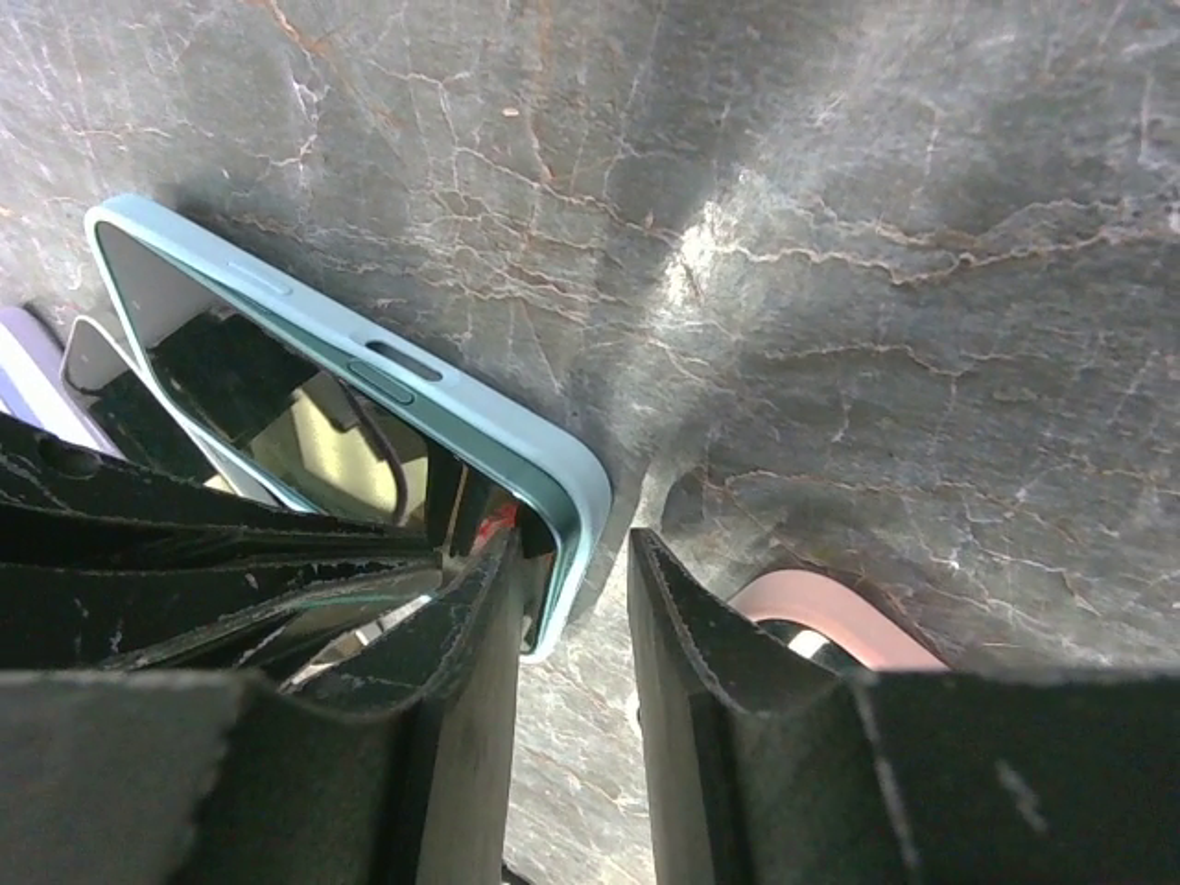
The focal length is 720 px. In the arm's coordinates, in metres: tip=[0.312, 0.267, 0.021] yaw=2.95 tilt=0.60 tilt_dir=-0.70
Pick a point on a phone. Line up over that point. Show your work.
Phone: pixel (354, 424)
Going straight down, the gripper lands at: (577, 544)
Gap right in the picture: about -0.060 m
Gap up in the picture: about 0.011 m
Picture right, in the arm's axes = (cos(yaw), sin(yaw)) = (cos(2.95), sin(2.95)) = (-0.982, 0.190)
Picture up, in the arm's axes = (-sin(yaw), cos(yaw)) = (-0.190, -0.982)
Move = gap right * picture right + gap up * picture up = -0.060 * (-0.982, 0.190) + 0.011 * (-0.190, -0.982) = (0.057, -0.022) m
Target = tip + move = (0.312, 0.267) + (0.057, -0.022) = (0.369, 0.245) m
Distance to move = sqrt(0.057^2 + (-0.022)^2) = 0.061 m
Lined up before the move (within 0.02 m)? 0.061 >= 0.02, so no
